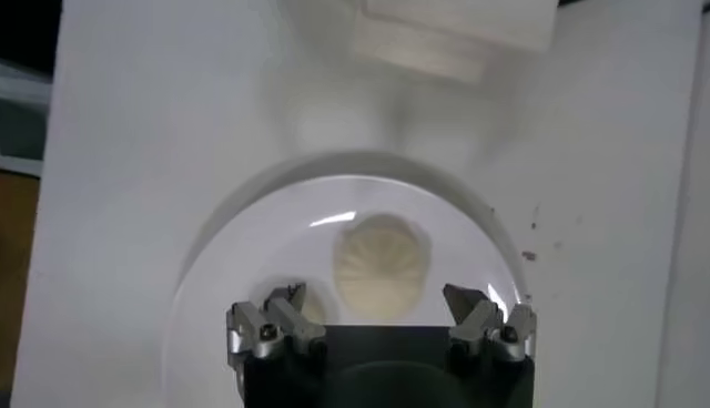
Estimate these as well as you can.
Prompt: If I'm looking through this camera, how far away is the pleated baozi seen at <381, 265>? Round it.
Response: The camera is 32 cm from the pleated baozi seen at <381, 265>.

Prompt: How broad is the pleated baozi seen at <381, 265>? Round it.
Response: My estimate is 9 cm.

